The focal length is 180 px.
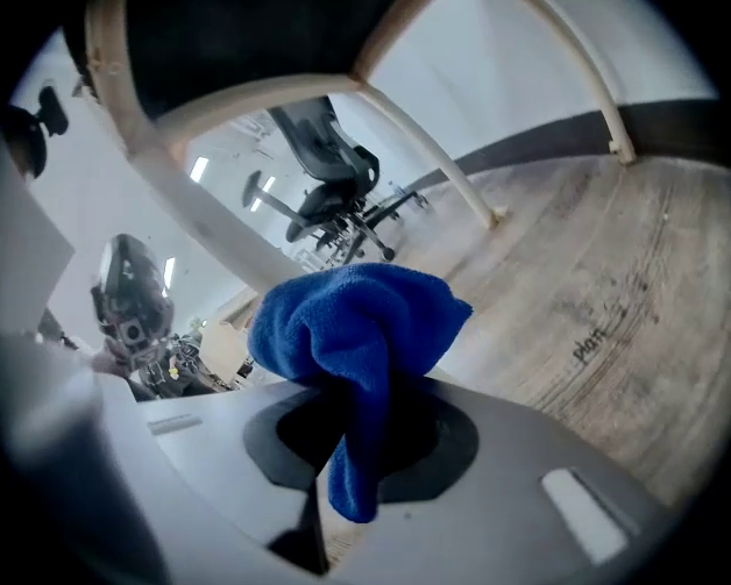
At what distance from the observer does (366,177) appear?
0.68 meters

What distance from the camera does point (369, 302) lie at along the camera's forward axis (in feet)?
0.28

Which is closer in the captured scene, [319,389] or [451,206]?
[319,389]

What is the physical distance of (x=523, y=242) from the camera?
0.22 m

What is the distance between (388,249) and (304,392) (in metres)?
0.69

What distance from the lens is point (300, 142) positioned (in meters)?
0.55

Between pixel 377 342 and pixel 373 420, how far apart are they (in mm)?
44

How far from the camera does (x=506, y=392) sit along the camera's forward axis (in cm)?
14.2

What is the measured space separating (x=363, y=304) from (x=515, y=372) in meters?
0.19

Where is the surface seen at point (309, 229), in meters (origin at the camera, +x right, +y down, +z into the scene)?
(-0.292, -0.324, 0.856)

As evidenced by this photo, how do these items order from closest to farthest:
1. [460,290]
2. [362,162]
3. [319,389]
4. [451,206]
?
1. [319,389]
2. [460,290]
3. [451,206]
4. [362,162]

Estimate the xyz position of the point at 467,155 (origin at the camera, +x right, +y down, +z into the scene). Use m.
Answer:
(0.364, -0.487, 0.475)

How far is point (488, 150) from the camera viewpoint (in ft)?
1.25

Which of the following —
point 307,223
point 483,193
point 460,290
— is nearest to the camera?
point 460,290

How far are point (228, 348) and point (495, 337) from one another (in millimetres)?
2087

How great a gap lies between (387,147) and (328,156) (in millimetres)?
555

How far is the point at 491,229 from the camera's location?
0.31m

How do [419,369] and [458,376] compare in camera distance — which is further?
[458,376]

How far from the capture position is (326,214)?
804 mm

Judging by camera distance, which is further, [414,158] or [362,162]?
[414,158]

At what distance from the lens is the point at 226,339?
1.45 metres

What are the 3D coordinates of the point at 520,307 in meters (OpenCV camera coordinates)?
(0.197, 0.021, 0.181)

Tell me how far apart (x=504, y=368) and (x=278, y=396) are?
219mm
